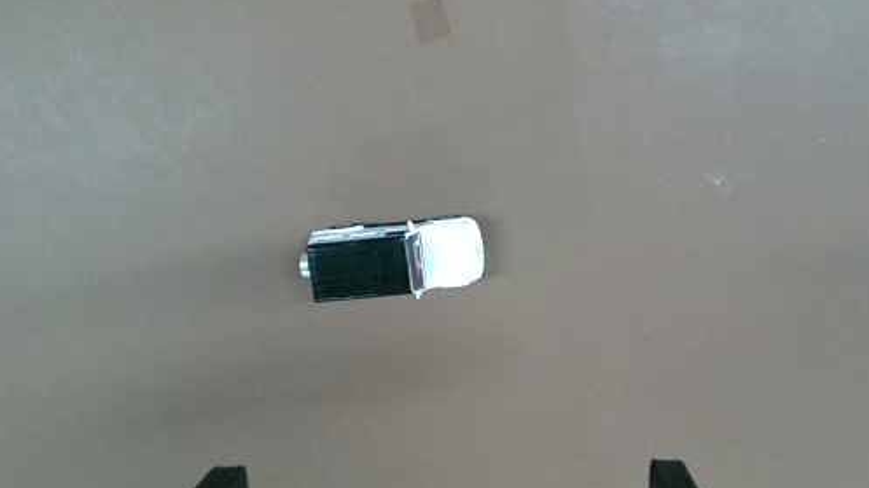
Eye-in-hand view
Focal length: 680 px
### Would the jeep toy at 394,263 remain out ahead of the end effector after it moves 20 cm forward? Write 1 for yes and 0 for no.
1

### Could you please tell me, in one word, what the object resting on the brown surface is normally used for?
Playing

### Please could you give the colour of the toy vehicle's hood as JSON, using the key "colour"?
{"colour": "white"}

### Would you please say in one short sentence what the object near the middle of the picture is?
It is a toy car.

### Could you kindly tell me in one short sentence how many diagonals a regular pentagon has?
A regular pentagon has five diagonals.

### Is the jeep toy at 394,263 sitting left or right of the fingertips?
left

